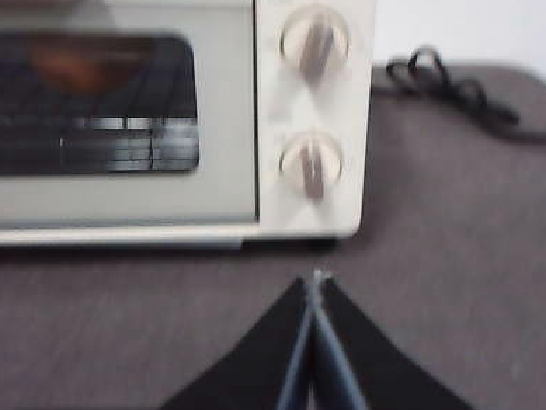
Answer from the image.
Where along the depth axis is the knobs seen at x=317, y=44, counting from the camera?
32.6 centimeters
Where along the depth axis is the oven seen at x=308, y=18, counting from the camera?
32.9 centimeters
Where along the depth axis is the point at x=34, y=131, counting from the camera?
35.9 centimeters
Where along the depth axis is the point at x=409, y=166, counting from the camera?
54.4 centimeters
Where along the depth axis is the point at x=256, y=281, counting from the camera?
40.2 centimeters
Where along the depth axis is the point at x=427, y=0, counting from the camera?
76.5 centimeters
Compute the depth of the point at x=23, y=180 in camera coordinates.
37.4 centimeters
